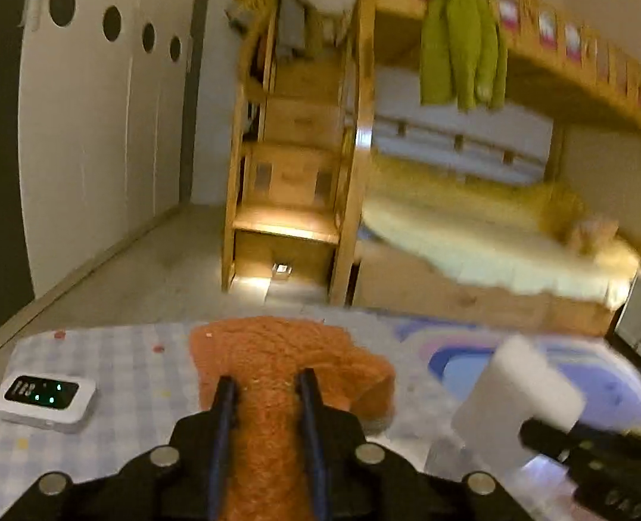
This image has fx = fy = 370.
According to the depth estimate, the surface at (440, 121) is eight feet from the camera.
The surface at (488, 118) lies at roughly eight feet from the camera.
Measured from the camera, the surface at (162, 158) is seven feet away.
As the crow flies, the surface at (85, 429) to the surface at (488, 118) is ten feet.
